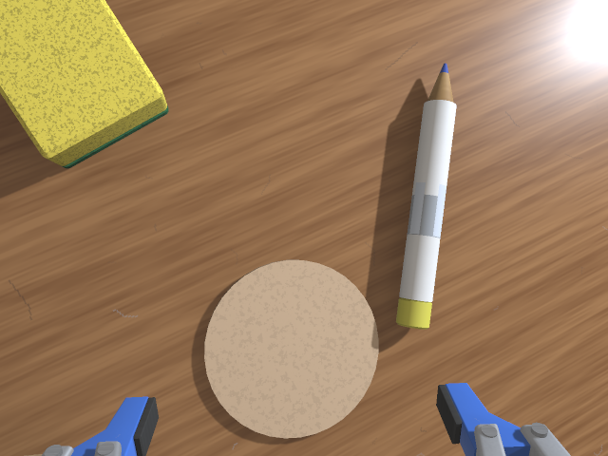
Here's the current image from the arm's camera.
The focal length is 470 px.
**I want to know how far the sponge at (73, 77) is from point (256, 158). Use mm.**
Around 88 millimeters.

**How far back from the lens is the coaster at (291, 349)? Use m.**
Around 0.235 meters.

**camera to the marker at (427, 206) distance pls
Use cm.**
Around 23.8 centimeters.

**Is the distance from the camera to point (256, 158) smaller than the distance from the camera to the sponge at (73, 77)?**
Nope.

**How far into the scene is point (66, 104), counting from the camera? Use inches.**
Around 7.7 inches.

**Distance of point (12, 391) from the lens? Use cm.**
Around 21.5 centimeters.

